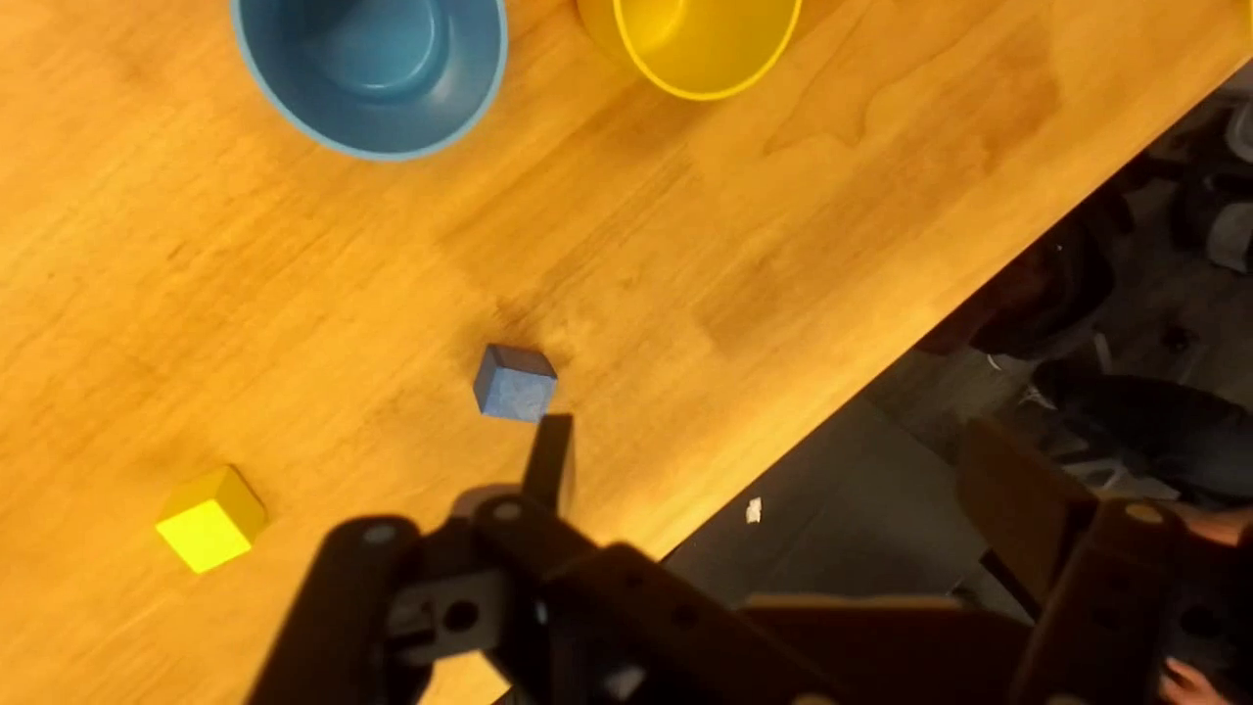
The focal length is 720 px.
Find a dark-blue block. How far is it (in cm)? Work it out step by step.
Pixel: (515, 383)
Opposite edges: (477, 377), (554, 391)
Size in the image = sqrt((554 - 477)^2 + (391 - 377)^2) = 78 px
True size: about 4.1 cm
Depth = focal length * true size / size in the image = 720 * 4.1 / 78 = 37.8 cm
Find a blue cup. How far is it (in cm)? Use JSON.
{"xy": [376, 70], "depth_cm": 29.6}
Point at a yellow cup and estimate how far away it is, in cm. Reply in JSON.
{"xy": [702, 45], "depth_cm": 32.6}
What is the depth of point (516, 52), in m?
0.331
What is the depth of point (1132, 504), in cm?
11.8
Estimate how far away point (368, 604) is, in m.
0.092
